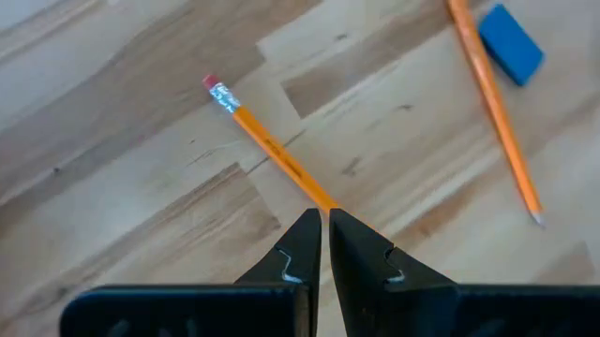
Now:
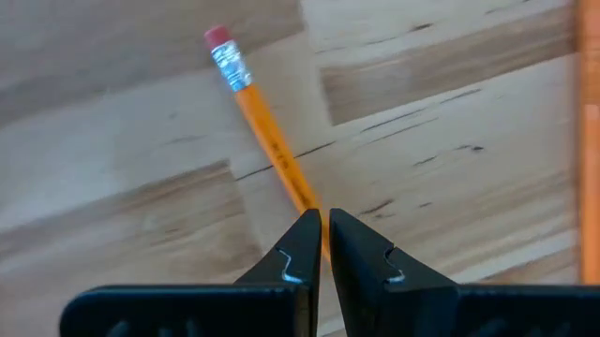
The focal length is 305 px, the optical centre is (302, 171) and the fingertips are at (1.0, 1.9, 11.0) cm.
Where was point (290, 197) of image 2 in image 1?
[287, 175]
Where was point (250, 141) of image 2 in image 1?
[250, 143]
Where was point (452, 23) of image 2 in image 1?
[361, 29]
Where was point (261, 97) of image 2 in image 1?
[249, 113]
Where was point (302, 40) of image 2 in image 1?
[265, 68]
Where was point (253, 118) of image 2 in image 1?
[248, 127]
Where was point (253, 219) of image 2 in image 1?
[266, 198]
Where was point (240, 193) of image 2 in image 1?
[252, 181]
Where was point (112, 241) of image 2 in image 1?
[173, 240]
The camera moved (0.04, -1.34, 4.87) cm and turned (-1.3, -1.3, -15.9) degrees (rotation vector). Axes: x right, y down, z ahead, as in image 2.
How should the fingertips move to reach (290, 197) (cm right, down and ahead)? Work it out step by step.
Same point in image 1: (287, 175)
Lens distortion: small
With the camera's turn undone = (287, 175) rotated by (1.3, 1.3, 15.9) degrees = (294, 165)
Parallax in y = 165 − 197 = -32 px
Pixels from centre = 165 − 171 = -6 px
Depth = (focal length × move down − pixels from centre × move ahead) / parallax = (305 × (-1.34) − (-6) × 4.87) / (-32) = (-408.7 − (-29.22)) / (-32) = -379.48 / (-32) = 11.9 cm
Right of the camera = (x − centre x) × depth / focal length = (290 − 302) × 11.9 / 305 = -0.5 cm
Down from the camera = (y − centre y) × depth / focal length = (197 − 171) × 11.9 / 305 = 1.0 cm
Offset = (right, down, depth) − fingertips = (-0.5, 1.0, 11.9) − (1.0, 1.9, 11.0) = (-1.5, -0.9, 0.9) cm
Would closing now pinch that exact spot? maybe
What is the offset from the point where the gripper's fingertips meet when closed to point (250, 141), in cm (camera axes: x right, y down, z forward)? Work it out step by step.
Same point in image 1: (250, 143)
Lens distortion: small
With the camera's turn undone = (250, 143) rotated by (1.3, 1.3, 15.9) degrees = (267, 124)
Parallax in x = 267 − 250 = 17 px
Pixels from centre = 267 − 302 = -35 px
Depth = (focal length × move right − pixels from centre × move ahead) / parallax = (305 × 0.04 − (-35) × 4.87) / 17 = (12.2 − (-170.45)) / 17 = 182.65 / 17 = 10.7 cm
Right of the camera = (x − centre x) × depth / focal length = (250 − 302) × 10.7 / 305 = -1.8 cm
Down from the camera = (y − centre y) × depth / focal length = (141 − 171) × 10.7 / 305 = -1.1 cm
Offset = (right, down, depth) − fingertips = (-1.8, -1.1, 10.7) − (1.0, 1.9, 11.0) = (-2.8, -3.0, -0.3) cm
Would closing now pinch that exact spot? no
